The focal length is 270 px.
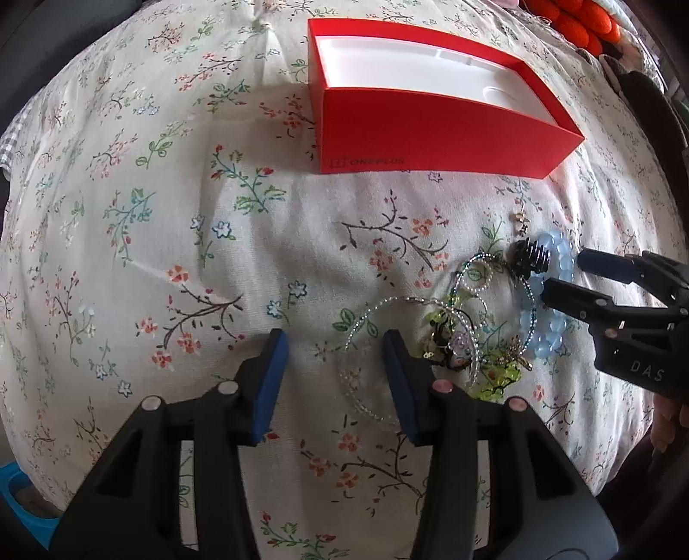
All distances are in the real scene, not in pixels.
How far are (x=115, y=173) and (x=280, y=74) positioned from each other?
141 mm

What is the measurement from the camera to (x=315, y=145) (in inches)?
5.58

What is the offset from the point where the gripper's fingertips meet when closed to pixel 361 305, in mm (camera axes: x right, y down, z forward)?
(13, -19, -11)

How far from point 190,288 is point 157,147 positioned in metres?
0.10

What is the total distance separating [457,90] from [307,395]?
190mm

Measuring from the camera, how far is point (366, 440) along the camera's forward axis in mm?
101

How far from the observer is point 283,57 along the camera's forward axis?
0.16 m

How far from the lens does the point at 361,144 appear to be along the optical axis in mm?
118

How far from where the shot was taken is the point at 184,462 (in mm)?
89

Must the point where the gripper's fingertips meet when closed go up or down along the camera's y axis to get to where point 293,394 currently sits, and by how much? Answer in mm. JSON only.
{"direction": "down", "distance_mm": 19}

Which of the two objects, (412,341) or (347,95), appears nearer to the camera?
(347,95)

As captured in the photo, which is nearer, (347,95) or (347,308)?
(347,95)

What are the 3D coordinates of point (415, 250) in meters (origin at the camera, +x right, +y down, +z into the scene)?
(0.040, -0.010, 0.126)

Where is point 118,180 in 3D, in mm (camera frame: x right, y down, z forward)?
(-145, -61, 127)

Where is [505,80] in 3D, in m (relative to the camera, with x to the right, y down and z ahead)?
(0.135, -0.149, 0.133)

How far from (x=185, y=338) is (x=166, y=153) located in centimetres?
11.6

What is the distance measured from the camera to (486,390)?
10.9cm

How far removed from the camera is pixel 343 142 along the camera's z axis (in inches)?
4.56

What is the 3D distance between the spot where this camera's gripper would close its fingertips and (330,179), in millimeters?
84

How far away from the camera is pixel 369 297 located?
4.72 inches

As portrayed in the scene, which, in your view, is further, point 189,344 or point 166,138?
point 166,138

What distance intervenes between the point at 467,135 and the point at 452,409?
4.97 inches

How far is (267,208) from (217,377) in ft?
0.28

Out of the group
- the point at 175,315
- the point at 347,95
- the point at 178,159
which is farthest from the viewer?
the point at 178,159

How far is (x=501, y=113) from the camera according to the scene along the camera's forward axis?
94mm

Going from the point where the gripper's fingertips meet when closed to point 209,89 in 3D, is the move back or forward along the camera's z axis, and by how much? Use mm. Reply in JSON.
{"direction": "forward", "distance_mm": 19}

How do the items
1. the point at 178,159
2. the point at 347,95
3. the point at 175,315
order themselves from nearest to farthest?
the point at 347,95
the point at 175,315
the point at 178,159
